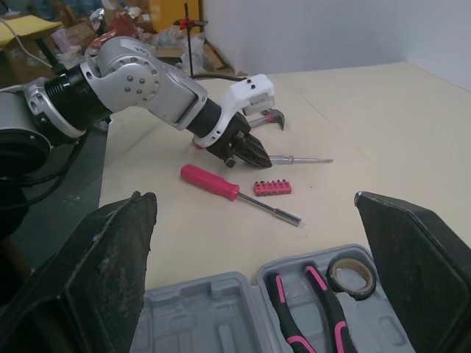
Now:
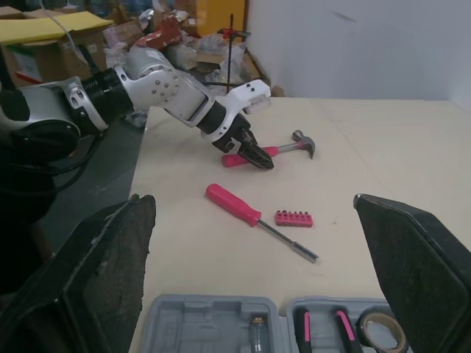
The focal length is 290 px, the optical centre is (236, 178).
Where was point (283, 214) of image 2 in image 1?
[261, 184]
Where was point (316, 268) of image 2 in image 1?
[300, 230]
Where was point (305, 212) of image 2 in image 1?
[283, 180]
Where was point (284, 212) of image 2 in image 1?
[262, 182]
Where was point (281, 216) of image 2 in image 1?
[259, 186]
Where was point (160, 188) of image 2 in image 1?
[133, 176]
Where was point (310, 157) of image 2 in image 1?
[281, 129]
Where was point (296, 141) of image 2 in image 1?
[265, 115]
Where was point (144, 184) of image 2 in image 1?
[115, 175]
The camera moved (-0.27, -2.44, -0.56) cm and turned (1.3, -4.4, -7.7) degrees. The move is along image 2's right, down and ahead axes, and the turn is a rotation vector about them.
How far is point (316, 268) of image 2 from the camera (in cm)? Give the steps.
In image 1: (300, 230)
Lens distortion: small
With the camera's turn undone = (300, 230) rotated by (-1.3, 4.4, 7.7) degrees = (316, 248)
Disparity in y = 248 - 268 = -20 px
Pixels from centre = 248 - 178 = 70 px
Depth = (focal length · move down - pixels from centre · move ahead) / disparity = (290 · (-2.44) - 70 · (-0.56)) / (-20) = (-707.6 - (-39.2)) / (-20) = -668.4 / (-20) = 33.4 cm
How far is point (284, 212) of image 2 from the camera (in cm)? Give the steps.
In image 1: (262, 182)
Lens distortion: small
With the camera's turn undone = (262, 182) rotated by (-1.3, 4.4, 7.7) degrees = (283, 194)
Disparity in y = 194 - 212 = -18 px
Pixels from centre = 194 - 178 = 16 px
Depth = (focal length · move down - pixels from centre · move ahead) / disparity = (290 · (-2.44) - 16 · (-0.56)) / (-18) = (-707.6 - (-8.96)) / (-18) = -698.64 / (-18) = 38.8 cm
